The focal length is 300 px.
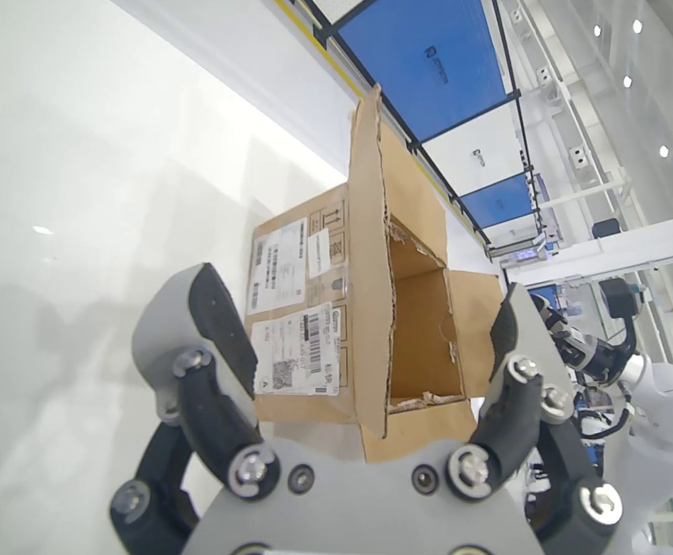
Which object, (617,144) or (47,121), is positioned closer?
(47,121)

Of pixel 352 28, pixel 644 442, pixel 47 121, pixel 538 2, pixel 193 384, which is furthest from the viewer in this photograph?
pixel 538 2

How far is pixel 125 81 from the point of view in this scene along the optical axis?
0.31 meters

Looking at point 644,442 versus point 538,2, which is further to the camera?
point 538,2

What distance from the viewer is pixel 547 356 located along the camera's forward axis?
0.08 metres

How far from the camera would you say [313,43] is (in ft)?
6.45

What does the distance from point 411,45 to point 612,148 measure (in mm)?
5149

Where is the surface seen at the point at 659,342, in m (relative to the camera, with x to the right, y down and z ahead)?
(5.415, 1.113, 4.194)

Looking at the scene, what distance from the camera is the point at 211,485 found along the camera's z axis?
11.48 inches

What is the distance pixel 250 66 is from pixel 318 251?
1573mm

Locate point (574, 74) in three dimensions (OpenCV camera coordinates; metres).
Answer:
(4.455, -3.848, 4.805)

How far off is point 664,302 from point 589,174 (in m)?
2.62

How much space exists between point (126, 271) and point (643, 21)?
7.02 meters

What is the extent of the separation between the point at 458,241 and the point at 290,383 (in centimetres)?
409.5

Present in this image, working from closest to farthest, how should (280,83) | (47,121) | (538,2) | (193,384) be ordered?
(193,384), (47,121), (280,83), (538,2)

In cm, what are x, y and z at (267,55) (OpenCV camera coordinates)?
(-37.7, -119.2, 156.1)

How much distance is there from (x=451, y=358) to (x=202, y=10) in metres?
1.74

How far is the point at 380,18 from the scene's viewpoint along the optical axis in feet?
6.25

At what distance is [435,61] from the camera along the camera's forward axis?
2178mm

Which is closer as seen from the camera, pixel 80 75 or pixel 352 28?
pixel 80 75

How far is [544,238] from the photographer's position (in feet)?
15.70

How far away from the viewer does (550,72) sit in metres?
4.64

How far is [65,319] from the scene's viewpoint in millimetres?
238
